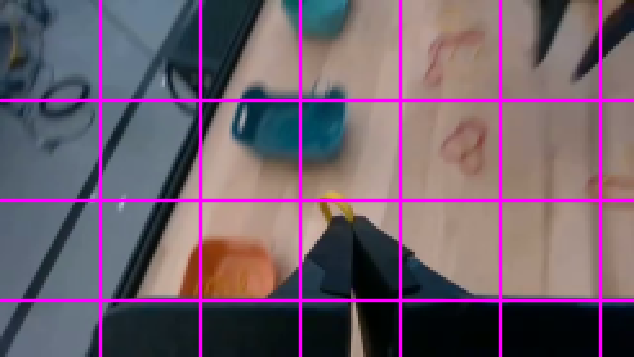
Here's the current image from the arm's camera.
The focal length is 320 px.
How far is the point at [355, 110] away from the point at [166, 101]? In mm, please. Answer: roughly 1612 mm
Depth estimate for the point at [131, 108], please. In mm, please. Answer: Roughly 1816 mm.
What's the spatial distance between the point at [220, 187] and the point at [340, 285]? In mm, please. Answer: Close to 441 mm.
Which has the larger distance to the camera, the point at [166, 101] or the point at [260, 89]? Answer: Farther: the point at [166, 101]
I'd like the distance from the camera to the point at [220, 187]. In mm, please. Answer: Approximately 477 mm.
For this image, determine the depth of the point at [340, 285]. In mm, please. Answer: Looks like 63 mm.
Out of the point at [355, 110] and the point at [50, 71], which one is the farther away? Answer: The point at [50, 71] is deeper.
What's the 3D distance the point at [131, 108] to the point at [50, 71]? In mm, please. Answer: About 773 mm, straight-line.
